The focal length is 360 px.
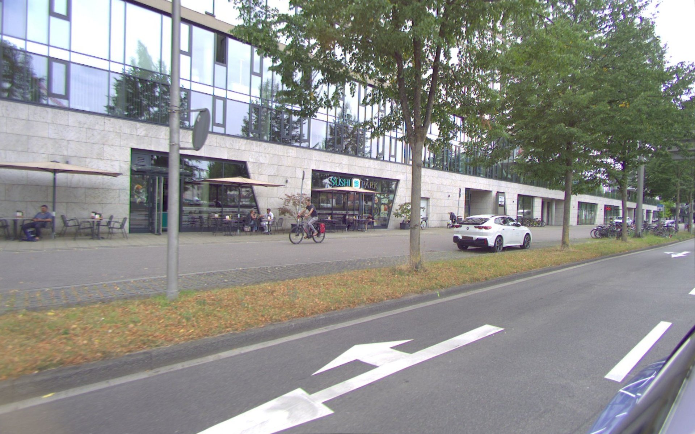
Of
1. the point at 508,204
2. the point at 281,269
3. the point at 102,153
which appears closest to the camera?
the point at 281,269

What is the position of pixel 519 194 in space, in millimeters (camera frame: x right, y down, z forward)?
(19970, -2071, 40666)

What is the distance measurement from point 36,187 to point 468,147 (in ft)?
58.9

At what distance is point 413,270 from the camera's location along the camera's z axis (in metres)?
8.12

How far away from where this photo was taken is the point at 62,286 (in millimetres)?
6859

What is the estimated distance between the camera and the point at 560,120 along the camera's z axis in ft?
48.0

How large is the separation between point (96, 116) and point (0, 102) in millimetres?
2934

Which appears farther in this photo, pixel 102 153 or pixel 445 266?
pixel 102 153

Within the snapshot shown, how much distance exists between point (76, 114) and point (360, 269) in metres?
13.9

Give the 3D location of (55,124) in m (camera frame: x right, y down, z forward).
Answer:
(-11.41, -3.36, 14.27)

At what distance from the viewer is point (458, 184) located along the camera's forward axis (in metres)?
32.7

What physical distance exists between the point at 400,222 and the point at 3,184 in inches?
879

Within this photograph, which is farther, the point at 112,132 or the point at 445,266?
the point at 112,132

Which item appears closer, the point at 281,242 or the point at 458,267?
the point at 458,267

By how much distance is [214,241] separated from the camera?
48.2ft

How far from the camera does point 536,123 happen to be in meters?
13.7

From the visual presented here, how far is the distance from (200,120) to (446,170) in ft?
94.2

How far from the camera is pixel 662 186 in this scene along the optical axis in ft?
112

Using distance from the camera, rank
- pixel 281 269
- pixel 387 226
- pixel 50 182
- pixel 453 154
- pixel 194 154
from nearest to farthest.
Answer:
1. pixel 281 269
2. pixel 50 182
3. pixel 194 154
4. pixel 387 226
5. pixel 453 154

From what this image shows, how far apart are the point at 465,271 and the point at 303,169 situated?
1503cm

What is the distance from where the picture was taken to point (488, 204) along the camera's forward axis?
37551 mm

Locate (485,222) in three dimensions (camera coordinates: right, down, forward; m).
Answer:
(5.86, 0.40, 14.73)

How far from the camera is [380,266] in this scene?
923 centimetres
